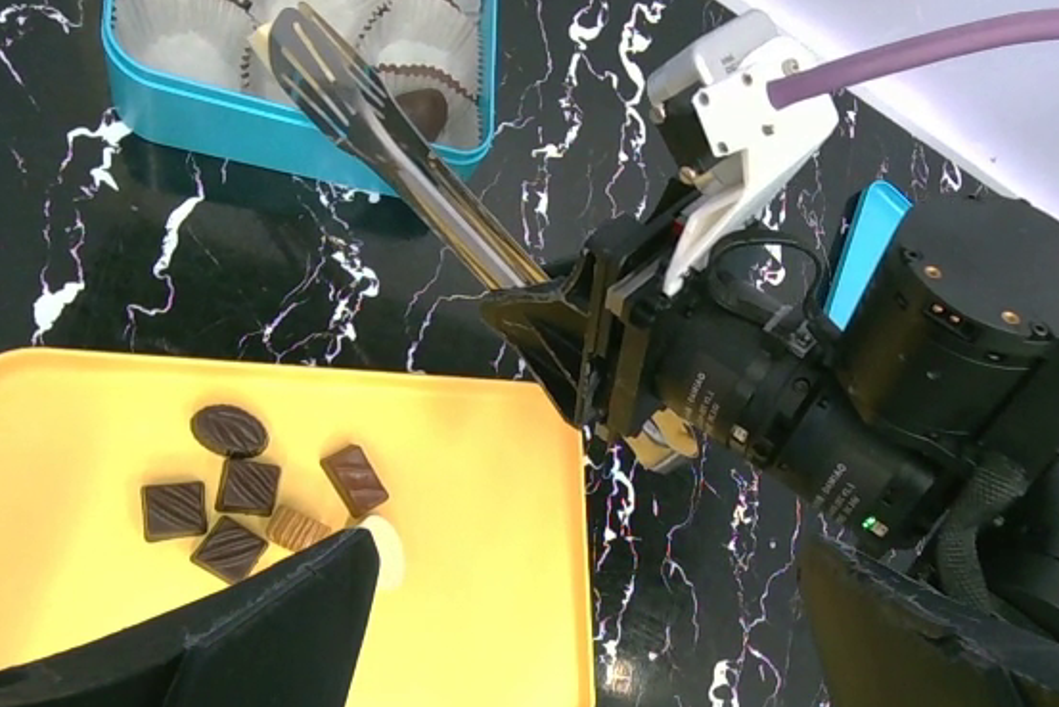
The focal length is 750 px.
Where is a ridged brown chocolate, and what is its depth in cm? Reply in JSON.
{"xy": [225, 430], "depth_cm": 36.3}
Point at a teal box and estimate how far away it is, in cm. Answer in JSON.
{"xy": [175, 112], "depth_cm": 35.3}
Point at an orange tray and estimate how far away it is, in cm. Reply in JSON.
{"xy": [472, 686], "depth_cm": 41.6}
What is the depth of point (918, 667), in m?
0.098
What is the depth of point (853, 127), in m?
0.648
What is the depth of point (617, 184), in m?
0.518
